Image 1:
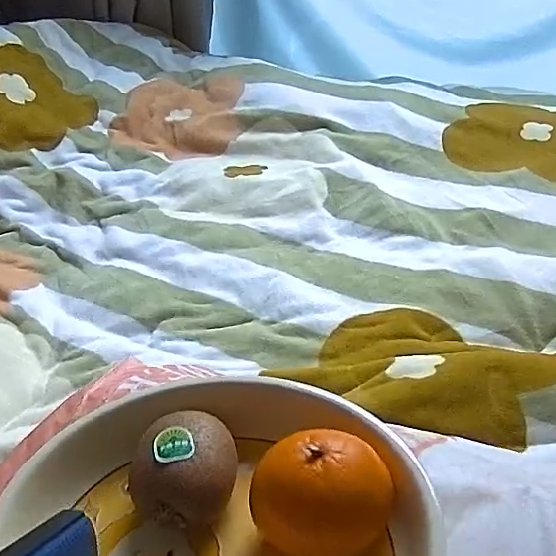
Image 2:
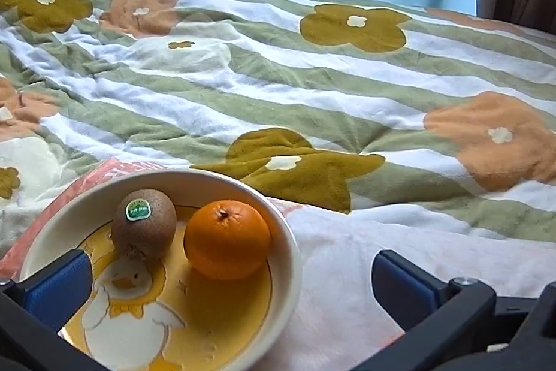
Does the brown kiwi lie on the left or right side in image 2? left
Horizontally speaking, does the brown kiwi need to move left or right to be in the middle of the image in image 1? right
